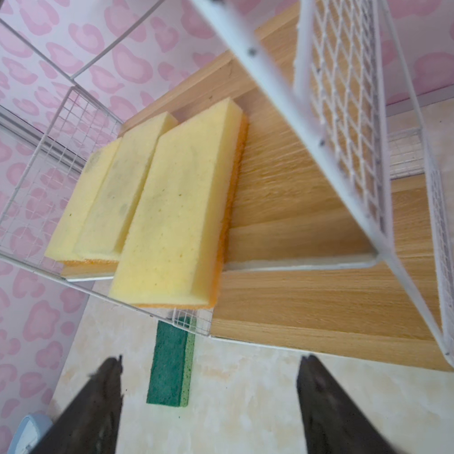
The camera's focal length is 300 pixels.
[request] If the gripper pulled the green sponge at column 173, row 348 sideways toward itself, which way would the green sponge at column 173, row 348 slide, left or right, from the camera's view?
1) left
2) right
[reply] 2) right
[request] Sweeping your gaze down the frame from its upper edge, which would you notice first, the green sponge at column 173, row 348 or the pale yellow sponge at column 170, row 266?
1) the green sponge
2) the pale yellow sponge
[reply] 2) the pale yellow sponge
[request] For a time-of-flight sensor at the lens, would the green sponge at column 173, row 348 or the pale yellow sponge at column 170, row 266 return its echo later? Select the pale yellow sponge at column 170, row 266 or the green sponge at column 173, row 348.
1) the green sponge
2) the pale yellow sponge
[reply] 1) the green sponge
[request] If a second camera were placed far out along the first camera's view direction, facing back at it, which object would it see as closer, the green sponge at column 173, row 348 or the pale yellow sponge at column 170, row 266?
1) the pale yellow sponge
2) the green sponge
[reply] 2) the green sponge
